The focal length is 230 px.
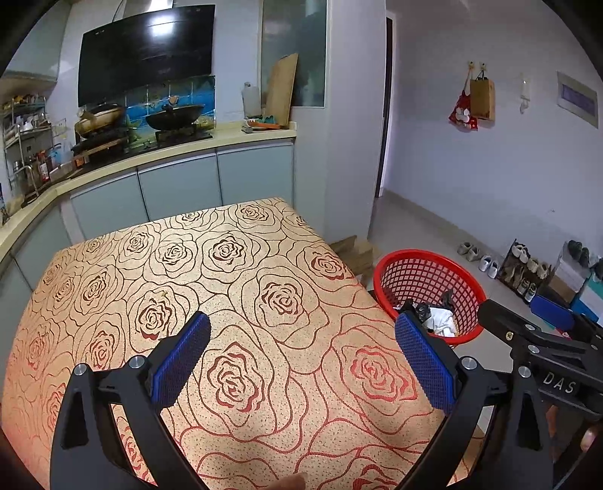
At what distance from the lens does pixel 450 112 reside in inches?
54.89

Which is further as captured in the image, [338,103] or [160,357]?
[338,103]

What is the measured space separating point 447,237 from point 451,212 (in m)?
0.232

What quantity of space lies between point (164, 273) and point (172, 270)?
0.014 metres

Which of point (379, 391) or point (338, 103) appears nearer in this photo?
point (379, 391)

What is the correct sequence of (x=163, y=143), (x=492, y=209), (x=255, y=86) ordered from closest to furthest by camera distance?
(x=163, y=143) < (x=255, y=86) < (x=492, y=209)

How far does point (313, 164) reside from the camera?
98.2cm

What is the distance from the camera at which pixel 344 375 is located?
0.678 ft

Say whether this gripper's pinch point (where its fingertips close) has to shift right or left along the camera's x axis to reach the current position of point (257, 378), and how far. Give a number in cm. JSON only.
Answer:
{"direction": "left", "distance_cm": 4.3}

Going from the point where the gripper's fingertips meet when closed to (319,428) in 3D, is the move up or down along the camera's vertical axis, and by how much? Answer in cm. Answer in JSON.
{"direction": "down", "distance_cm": 12.2}

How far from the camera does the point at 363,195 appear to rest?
1.094 m

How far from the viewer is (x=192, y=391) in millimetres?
181

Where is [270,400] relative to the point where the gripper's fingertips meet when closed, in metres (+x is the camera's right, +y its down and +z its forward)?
(-0.028, 0.105, 0.052)

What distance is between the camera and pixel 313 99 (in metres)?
0.841

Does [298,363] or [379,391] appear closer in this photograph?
[379,391]

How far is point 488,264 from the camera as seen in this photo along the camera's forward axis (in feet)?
4.346

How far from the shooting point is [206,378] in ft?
0.643

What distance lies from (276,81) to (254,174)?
536mm

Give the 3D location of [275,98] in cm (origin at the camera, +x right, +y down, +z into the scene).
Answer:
(-13.5, -78.9, 102.0)

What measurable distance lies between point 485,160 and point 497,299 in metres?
1.057

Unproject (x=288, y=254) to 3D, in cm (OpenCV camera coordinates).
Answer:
(-2.1, 0.6, 37.3)

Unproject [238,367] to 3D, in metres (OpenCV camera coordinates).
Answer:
(-0.064, 0.119, 0.211)

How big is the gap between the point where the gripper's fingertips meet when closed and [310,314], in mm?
151

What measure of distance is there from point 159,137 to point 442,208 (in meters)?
2.234

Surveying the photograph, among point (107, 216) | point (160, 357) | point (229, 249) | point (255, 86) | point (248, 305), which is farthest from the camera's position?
point (255, 86)

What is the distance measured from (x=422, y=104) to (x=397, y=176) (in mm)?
828

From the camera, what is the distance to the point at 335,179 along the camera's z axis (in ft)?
3.165
